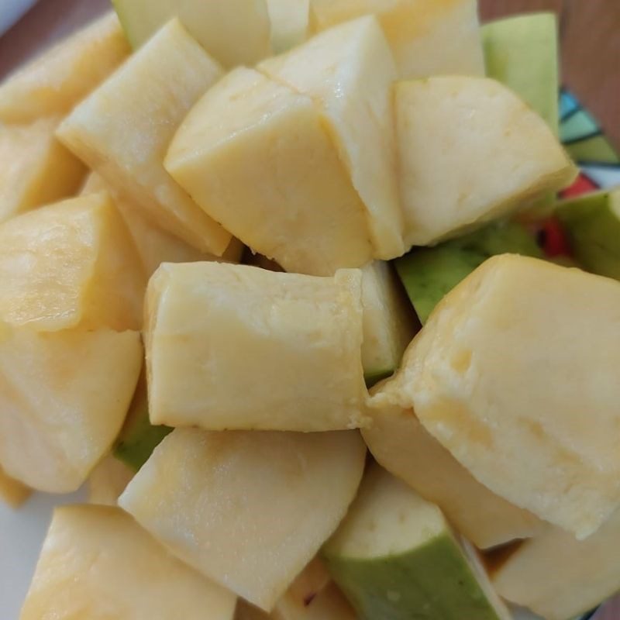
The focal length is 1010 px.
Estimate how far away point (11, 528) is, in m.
0.163
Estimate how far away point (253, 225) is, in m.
0.146
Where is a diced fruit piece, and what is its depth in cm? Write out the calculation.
Position in the image: (247, 503)
Opposite edges: (126, 510), (356, 489)
Apparent span = sqrt((356 - 126)^2 + (510 - 489)^2) = 231 px
True span: about 3.2 cm
Depth = focal length * true span / apparent span = 1010 * 3.2 / 231 = 14.0 cm
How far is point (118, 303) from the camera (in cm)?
15.1
